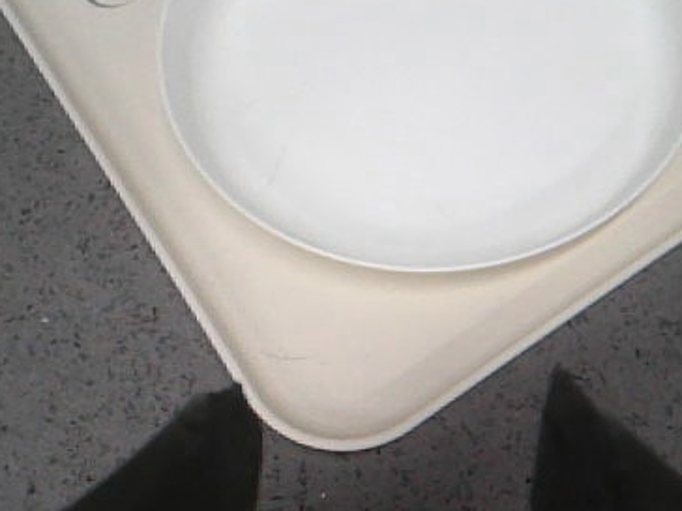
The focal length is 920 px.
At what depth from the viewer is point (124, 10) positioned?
354 mm

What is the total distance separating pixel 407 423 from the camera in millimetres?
266

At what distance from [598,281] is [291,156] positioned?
0.111 meters

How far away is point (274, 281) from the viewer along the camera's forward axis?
0.297 meters

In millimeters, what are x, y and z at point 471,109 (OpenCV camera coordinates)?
(45, -50, 315)

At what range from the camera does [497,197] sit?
0.298 meters

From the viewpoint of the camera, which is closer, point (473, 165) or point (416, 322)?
point (416, 322)

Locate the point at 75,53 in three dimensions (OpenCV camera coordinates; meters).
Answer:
(-0.097, -0.075, 0.347)

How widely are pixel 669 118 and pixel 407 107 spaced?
3.45 inches

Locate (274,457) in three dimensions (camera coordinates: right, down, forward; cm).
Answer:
(-1.9, 5.9, 27.3)

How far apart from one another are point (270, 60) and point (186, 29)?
3.1 cm

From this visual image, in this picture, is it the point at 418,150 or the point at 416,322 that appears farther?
the point at 418,150

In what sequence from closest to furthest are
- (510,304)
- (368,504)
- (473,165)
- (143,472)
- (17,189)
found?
1. (143,472)
2. (368,504)
3. (510,304)
4. (473,165)
5. (17,189)

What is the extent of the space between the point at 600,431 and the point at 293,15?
0.266 m

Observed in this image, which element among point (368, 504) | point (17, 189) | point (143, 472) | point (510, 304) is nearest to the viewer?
point (143, 472)

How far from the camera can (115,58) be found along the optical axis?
0.344 meters

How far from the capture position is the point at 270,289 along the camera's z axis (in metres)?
0.296

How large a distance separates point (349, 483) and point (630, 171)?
5.26 inches

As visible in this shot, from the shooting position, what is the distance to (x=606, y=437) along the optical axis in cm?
10.2

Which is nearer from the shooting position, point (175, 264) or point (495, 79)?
point (175, 264)

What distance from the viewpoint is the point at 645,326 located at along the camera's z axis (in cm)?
27.5

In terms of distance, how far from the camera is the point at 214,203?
31.2 cm

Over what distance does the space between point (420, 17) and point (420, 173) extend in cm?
6.6
